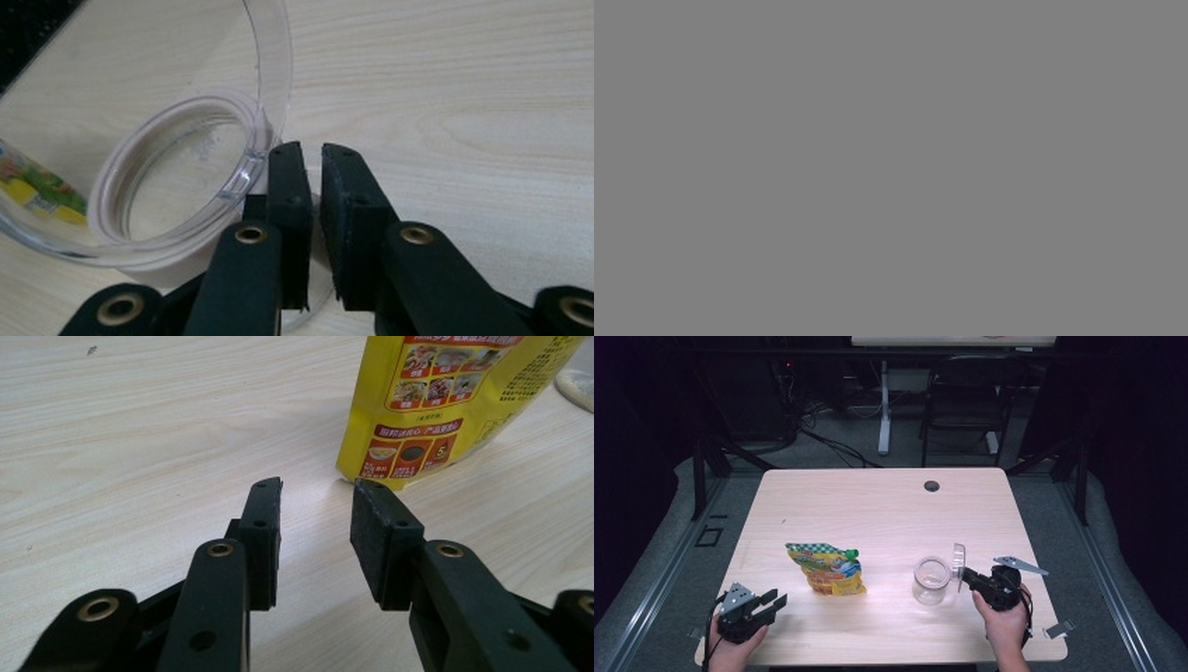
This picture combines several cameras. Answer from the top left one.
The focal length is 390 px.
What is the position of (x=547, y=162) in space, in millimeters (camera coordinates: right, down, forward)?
(118, -3, 187)

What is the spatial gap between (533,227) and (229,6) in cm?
34.9

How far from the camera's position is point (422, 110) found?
9.08 inches

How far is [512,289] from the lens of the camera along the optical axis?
0.164 meters

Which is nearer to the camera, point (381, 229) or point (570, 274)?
point (381, 229)

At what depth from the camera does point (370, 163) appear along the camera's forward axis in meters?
0.223

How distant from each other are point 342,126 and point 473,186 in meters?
0.086

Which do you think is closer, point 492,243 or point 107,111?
point 492,243

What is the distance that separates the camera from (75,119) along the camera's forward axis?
392mm

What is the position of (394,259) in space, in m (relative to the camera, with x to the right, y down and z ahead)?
(0.017, 0.016, 0.068)

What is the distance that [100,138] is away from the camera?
1.152 feet

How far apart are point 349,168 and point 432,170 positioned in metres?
0.128

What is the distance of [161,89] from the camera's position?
35.8cm

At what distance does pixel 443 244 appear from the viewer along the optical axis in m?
0.070

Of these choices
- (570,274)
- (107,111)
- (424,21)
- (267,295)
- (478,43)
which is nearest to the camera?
(267,295)

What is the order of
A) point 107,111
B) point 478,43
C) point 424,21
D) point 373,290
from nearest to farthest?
point 373,290 < point 478,43 < point 424,21 < point 107,111

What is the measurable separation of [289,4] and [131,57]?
196 mm

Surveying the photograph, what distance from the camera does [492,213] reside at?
183 mm

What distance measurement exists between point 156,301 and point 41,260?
11.55 inches

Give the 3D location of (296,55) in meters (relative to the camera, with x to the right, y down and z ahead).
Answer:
(-0.001, -0.091, 0.307)

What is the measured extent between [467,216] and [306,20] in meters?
0.220

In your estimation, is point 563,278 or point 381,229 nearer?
point 381,229

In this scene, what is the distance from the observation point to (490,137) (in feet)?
0.672
